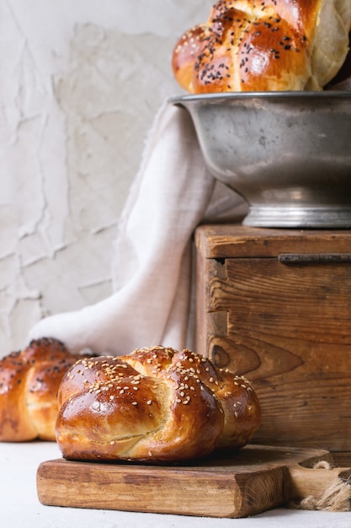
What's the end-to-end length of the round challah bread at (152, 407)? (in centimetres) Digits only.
16.1
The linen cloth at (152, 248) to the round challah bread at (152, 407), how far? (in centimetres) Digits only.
39.7
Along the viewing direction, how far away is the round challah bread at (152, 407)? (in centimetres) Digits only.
97.9
